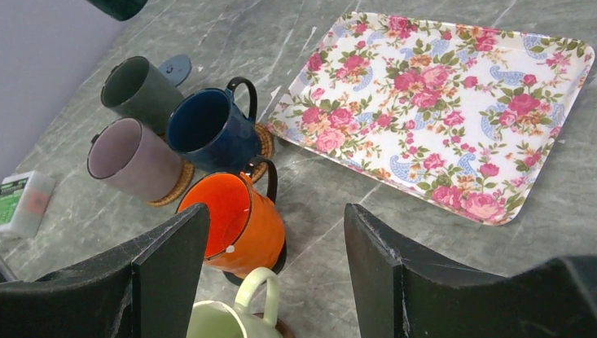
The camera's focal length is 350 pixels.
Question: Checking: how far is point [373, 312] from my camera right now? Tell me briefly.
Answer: Approximately 9.9 cm.

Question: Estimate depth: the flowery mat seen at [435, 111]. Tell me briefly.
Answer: Maybe 38.6 cm.

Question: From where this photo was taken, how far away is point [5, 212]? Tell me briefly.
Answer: 55.5 cm.

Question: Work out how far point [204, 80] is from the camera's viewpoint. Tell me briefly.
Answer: Close to 58.0 cm.

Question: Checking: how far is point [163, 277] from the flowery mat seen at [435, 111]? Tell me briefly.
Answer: ~35.7 cm

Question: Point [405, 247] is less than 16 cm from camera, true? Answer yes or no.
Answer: yes

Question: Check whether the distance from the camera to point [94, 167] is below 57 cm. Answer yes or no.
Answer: yes

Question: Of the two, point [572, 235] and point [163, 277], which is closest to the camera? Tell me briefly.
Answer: The closer one is point [163, 277].

